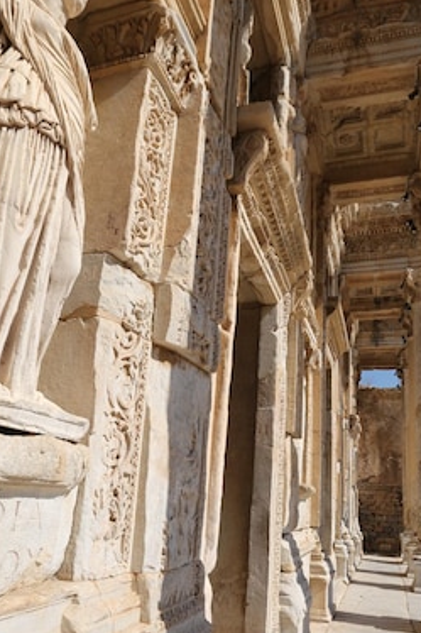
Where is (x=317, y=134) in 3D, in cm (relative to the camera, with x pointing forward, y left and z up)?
(857, -168, 281)

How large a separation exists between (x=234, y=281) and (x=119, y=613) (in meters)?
2.26

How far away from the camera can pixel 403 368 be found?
1726cm

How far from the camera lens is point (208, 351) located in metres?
2.87

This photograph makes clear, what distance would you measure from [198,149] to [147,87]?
0.39 metres

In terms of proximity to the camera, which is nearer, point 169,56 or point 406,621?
point 169,56

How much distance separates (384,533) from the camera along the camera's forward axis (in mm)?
22693

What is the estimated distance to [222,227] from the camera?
3.34 metres

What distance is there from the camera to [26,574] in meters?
1.58

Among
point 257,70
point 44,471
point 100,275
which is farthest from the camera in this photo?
point 257,70

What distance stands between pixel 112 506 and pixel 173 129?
1966mm

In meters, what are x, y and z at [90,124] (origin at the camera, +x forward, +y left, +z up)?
(2.26, 0.49, 0.77)

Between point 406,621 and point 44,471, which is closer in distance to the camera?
point 44,471

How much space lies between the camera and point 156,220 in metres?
2.63

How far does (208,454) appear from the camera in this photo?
10.1ft

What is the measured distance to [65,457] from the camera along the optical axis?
1639 millimetres

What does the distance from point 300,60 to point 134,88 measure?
16.4ft

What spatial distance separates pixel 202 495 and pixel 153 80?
215 cm

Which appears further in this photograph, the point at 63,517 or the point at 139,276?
the point at 139,276

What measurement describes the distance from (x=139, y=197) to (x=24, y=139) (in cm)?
78

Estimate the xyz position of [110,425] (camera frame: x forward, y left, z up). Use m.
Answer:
(2.12, 0.41, -0.45)

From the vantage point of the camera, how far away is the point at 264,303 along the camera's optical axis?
203 inches

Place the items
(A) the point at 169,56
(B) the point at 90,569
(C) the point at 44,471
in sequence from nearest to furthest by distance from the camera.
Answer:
(C) the point at 44,471 < (B) the point at 90,569 < (A) the point at 169,56
